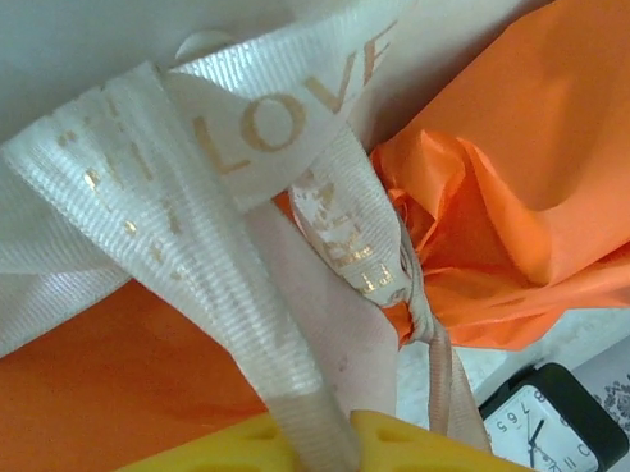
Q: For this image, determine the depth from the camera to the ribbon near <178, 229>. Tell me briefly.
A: 62 mm from the camera.
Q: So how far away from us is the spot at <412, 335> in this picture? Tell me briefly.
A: Roughly 121 mm from the viewpoint.
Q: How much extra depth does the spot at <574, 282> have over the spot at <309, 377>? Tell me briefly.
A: Just about 34 mm.
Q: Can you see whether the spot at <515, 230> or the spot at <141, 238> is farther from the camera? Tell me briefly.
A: The farther one is the spot at <515, 230>.
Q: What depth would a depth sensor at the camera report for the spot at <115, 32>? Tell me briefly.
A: About 78 mm from the camera.
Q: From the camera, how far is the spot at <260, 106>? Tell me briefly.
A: Looks like 77 mm.
